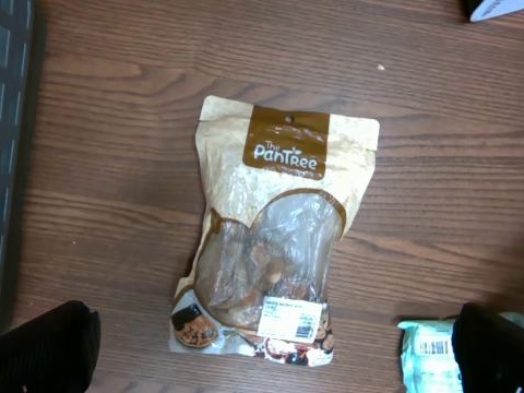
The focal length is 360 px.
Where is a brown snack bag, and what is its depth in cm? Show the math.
Position in the image: (288, 159)
Opposite edges: (257, 356), (290, 112)
Size in pixels = √((290 − 257)² + (356 − 112)²) = 246 px
Physical size ≈ 21.6 cm
Distance from the camera = focal length × physical size / size in pixels = 360 × 21.6 / 246 = 31.6 cm
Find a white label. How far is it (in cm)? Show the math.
Position in the image: (290, 317)
Opposite edges: (261, 315), (318, 323)
Size in pixels = √((318 − 261)² + (323 − 315)²) = 58 px
Physical size ≈ 4.9 cm
Distance from the camera = focal length × physical size / size in pixels = 360 × 4.9 / 58 = 30.4 cm
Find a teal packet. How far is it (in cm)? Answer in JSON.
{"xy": [429, 365], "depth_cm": 31.4}
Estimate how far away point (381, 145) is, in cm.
33.4
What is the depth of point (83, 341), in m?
0.090
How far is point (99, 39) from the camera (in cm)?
31.6
